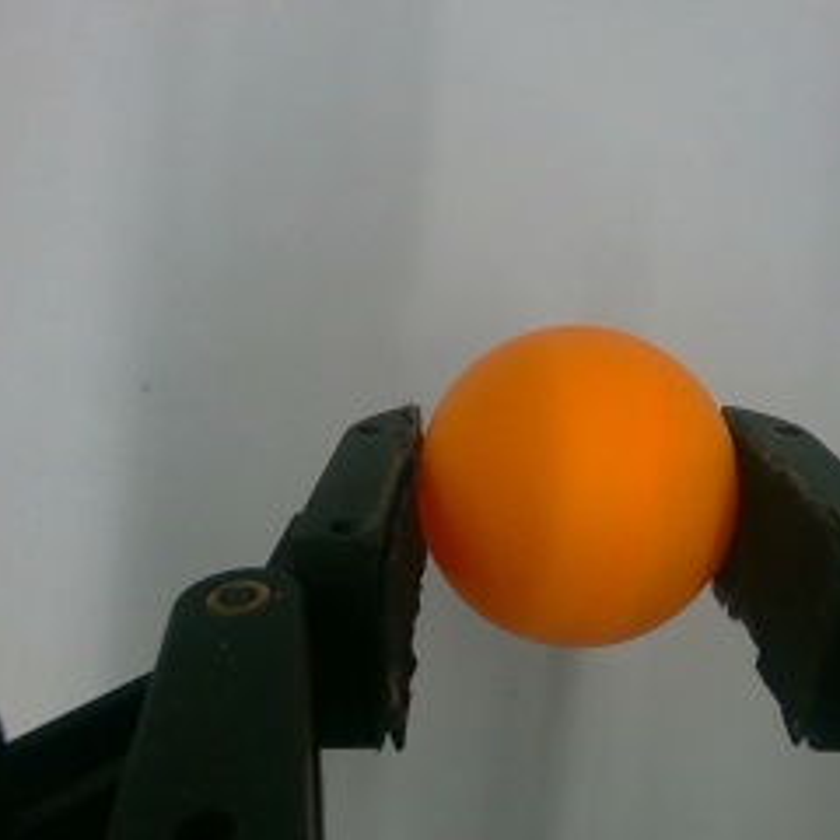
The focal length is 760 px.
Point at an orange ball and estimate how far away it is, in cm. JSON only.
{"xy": [579, 460], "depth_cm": 7.1}
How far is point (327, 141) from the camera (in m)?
0.170
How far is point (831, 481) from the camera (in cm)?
7.8
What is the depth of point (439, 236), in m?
0.167
